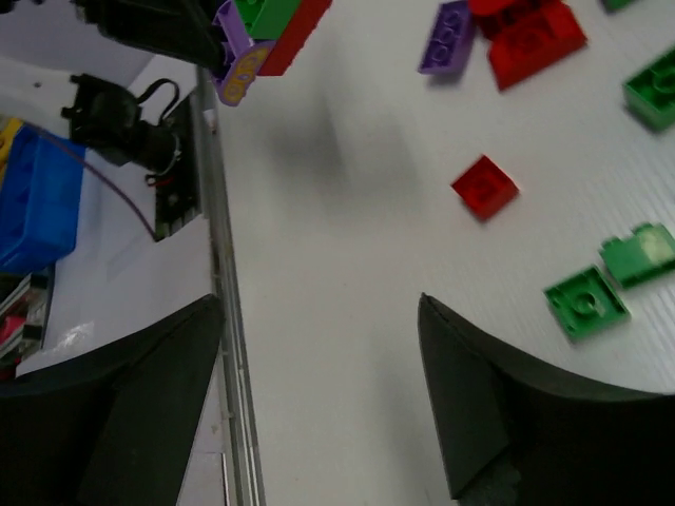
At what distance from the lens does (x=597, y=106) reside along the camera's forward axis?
0.891 ft

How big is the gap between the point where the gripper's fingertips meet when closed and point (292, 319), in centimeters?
25.1

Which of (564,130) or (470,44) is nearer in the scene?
(564,130)

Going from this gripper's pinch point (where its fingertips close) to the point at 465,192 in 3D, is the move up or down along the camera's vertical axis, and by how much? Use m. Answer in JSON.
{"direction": "up", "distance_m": 0.065}

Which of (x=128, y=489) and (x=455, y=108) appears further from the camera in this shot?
(x=455, y=108)

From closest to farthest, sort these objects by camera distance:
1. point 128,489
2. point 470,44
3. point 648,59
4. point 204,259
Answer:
point 128,489, point 648,59, point 470,44, point 204,259

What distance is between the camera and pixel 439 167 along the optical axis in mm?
336

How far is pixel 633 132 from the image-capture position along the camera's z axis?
10.03 inches

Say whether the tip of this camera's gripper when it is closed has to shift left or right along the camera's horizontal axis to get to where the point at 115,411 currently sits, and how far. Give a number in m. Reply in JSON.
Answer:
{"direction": "left", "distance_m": 0.036}

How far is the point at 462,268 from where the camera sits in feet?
0.991

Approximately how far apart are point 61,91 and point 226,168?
202 millimetres

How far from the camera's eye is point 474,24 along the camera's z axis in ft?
1.098

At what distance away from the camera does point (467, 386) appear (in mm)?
96

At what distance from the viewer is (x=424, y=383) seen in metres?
0.298

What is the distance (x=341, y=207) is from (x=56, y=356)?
64.4 centimetres

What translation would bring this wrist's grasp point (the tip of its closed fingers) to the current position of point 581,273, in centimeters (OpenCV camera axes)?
(14.5, -0.8, 8.3)

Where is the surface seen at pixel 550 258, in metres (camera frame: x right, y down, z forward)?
(0.138, 0.000, 0.267)

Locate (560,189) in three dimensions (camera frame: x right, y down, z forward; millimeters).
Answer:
(148, -47, 273)

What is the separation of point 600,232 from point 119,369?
0.887ft

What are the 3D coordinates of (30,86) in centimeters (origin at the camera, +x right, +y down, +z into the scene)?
(-34.5, -19.4, 45.9)

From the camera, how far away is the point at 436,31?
0.349 meters

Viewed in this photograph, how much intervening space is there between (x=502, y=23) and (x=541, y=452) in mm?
339

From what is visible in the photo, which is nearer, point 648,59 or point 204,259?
point 648,59

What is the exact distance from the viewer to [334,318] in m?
0.364

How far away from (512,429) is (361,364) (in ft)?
0.883

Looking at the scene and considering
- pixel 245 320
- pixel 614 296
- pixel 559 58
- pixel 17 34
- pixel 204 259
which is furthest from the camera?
pixel 17 34

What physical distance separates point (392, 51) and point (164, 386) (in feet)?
1.292
